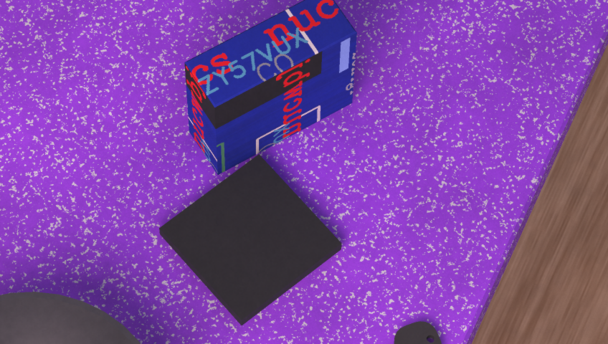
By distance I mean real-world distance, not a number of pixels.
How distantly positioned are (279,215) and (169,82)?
0.320 feet

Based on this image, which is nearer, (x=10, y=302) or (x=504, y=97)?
(x=10, y=302)

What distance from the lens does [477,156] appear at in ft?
3.954

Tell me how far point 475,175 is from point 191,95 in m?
0.152

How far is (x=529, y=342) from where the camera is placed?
5.976 ft

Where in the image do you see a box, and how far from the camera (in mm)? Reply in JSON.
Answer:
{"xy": [270, 82], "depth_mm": 1142}

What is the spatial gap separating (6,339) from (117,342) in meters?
0.056

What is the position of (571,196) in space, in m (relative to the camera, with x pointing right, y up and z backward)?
(0.212, -0.019, -1.877)

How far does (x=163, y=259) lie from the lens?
3.864 feet

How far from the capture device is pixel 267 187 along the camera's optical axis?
118.8 centimetres

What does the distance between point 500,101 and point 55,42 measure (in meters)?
0.233

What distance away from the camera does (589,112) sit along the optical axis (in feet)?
6.267

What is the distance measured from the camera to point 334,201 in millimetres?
1193

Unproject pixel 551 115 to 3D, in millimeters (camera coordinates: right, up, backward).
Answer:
(127, 29, -1216)

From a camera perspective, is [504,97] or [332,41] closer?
[332,41]

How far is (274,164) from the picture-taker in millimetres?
1202

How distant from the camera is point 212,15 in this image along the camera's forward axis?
48.79 inches
